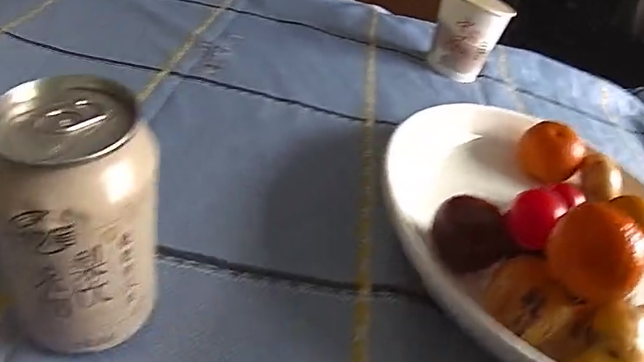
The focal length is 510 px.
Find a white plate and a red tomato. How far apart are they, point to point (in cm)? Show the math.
White plate: at (446, 150), depth ≈ 33.2 cm
Red tomato: at (537, 206), depth ≈ 23.2 cm
Difference across the image ≈ 5.4 cm
Depth difference = 33.2 - 23.2 = 10.0 cm
Straight-line distance = √(difference across the image² + depth difference²) = √(5.4² + 10.0²) = 11.4 cm
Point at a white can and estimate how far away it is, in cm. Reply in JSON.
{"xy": [71, 158], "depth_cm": 12.0}
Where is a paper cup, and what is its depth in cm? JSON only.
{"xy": [469, 28], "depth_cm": 44.4}
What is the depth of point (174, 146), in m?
0.27
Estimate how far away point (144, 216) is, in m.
0.15
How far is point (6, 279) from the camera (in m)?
0.14
